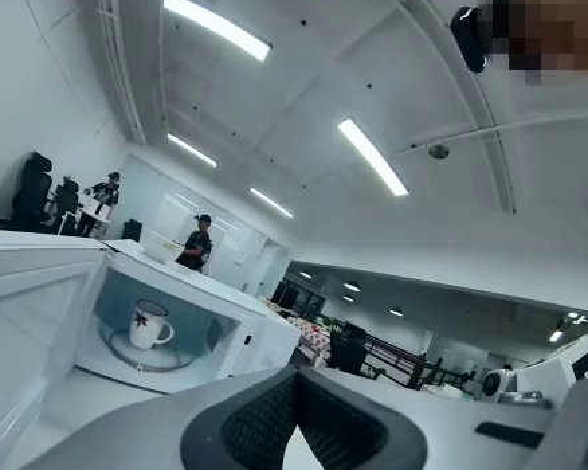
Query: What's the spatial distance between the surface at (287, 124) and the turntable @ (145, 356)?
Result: about 3.93 m
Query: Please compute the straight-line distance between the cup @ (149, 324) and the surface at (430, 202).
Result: about 4.04 m
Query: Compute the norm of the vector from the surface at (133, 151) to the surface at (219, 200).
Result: about 2.68 m
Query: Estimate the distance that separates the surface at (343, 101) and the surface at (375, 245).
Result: about 2.56 m
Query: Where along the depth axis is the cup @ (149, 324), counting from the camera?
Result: about 0.35 m
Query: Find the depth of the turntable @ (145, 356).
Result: about 0.33 m
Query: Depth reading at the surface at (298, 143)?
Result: about 3.86 m
